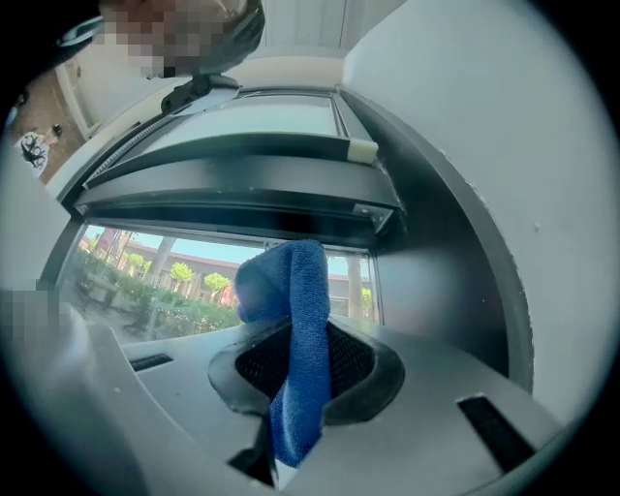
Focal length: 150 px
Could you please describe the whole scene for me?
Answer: This is a fisheye view from a gripper beside a dark-framed window set between pale walls. The gripper is holding a folded blue cloth in front of the glass. Outside, there are green plants, small trees and a low building in daylight.
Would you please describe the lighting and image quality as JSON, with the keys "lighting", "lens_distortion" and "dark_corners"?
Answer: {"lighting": "daylight, brighter outside the window", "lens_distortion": "strong fisheye curvature", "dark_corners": true}
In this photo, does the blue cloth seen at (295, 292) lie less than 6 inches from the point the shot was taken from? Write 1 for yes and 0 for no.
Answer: 1
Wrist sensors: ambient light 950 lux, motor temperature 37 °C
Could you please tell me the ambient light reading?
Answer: 950 lux
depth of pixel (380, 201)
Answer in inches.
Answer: Roughly 4.7 inches from the viewpoint.
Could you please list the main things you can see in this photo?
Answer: I can see a folded piece of fabric held by a dark gripper, a dark-framed window, pale walls, and greenery and a building outside.
